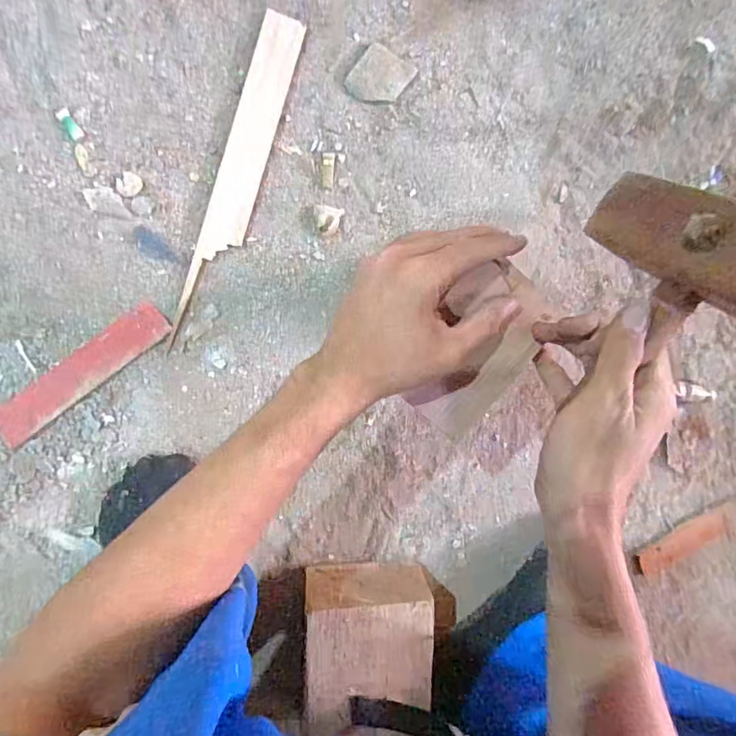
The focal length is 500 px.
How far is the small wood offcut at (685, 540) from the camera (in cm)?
56.7
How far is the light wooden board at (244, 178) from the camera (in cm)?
46.0
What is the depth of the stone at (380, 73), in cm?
47.5
